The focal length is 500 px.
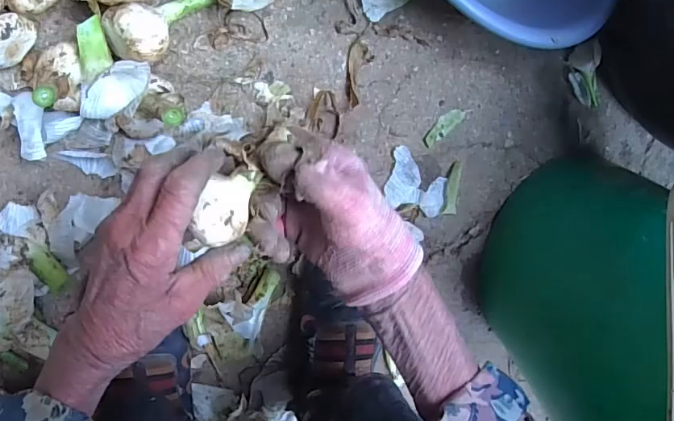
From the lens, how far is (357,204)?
0.274 m

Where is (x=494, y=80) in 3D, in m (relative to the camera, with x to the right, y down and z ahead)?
(0.152, -0.126, 0.441)

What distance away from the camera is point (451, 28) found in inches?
16.22

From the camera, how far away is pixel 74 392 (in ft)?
0.779

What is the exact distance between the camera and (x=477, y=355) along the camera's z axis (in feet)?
1.835

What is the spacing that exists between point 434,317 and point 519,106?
10.11 inches

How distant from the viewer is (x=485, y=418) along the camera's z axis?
0.970 feet

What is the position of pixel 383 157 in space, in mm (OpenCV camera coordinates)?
(42, -48, 439)

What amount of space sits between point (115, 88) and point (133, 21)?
5.1cm

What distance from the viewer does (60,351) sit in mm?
245

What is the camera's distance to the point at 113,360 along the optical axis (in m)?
0.246

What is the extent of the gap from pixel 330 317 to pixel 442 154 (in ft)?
0.598

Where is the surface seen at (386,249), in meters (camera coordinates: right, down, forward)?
(0.029, 0.021, 0.289)

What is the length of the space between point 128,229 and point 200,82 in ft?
0.555

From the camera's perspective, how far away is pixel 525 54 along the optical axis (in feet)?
1.450

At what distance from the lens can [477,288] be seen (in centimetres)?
52.6
